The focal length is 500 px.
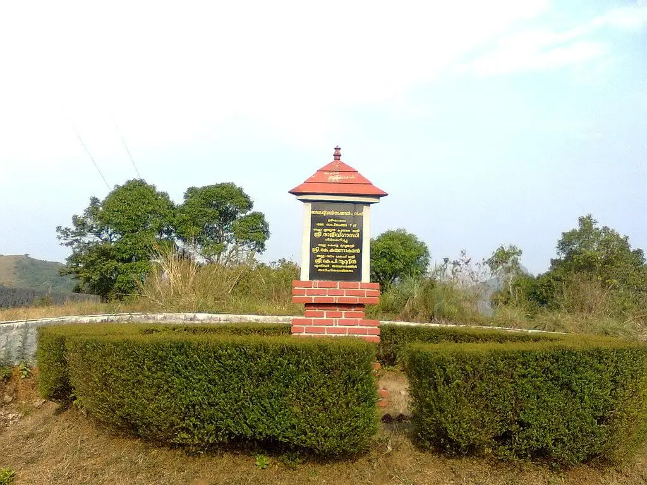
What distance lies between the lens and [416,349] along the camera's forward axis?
4.02 metres

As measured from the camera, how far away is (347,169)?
524 cm

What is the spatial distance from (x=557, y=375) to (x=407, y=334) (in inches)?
145

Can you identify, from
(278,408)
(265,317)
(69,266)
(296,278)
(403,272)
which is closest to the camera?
(278,408)

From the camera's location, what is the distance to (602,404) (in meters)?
3.89

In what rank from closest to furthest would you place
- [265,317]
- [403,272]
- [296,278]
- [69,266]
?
1. [265,317]
2. [296,278]
3. [403,272]
4. [69,266]

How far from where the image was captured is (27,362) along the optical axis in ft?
22.3

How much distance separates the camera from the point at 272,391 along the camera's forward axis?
3.80 m

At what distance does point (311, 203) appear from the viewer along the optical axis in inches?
201

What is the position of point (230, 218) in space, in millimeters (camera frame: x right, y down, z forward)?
(-5184, -1327, 27766)

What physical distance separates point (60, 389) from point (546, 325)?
8519 mm

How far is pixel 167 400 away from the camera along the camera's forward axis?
393 cm

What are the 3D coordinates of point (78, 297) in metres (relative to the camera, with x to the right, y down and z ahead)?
(-7.68, 1.73, 15.52)

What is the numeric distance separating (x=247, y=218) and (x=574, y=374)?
2455cm

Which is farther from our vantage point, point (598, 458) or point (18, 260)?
point (18, 260)

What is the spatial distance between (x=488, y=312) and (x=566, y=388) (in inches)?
273

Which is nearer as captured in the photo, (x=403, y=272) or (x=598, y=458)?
(x=598, y=458)

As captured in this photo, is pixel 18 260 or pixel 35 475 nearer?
pixel 35 475

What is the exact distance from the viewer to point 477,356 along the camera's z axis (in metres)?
3.79

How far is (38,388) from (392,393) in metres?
4.51

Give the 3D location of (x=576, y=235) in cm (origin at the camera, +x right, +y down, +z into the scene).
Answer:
(776, -20, 1521)

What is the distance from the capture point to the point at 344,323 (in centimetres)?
499

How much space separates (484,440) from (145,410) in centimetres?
268
